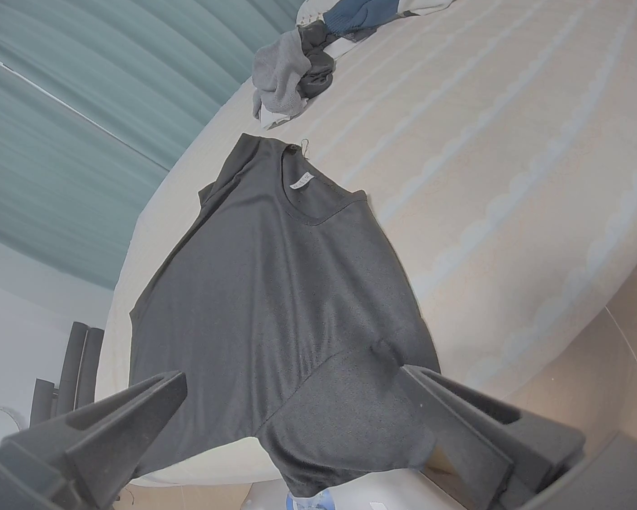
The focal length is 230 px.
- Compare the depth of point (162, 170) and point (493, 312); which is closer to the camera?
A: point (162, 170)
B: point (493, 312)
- B
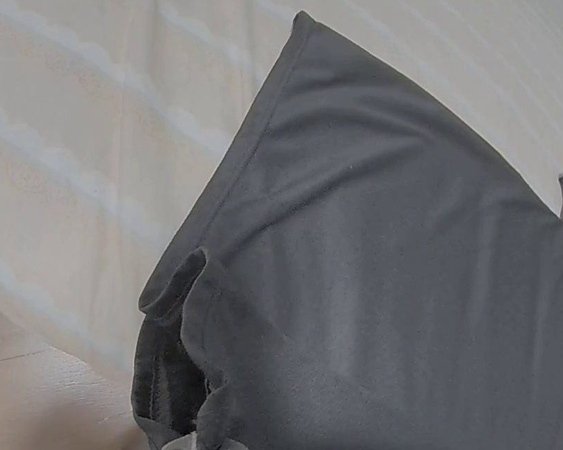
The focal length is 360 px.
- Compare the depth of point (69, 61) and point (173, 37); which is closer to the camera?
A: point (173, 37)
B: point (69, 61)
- B
